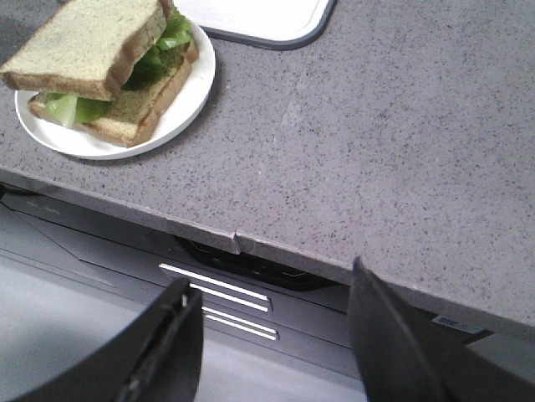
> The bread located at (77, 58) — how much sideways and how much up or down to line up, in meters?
Left: 0.152 metres and up: 0.054 metres
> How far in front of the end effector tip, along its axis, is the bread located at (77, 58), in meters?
0.242 metres
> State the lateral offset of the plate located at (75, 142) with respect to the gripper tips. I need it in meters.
Left: 0.170 metres
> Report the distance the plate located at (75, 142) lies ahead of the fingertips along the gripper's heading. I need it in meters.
0.253 metres
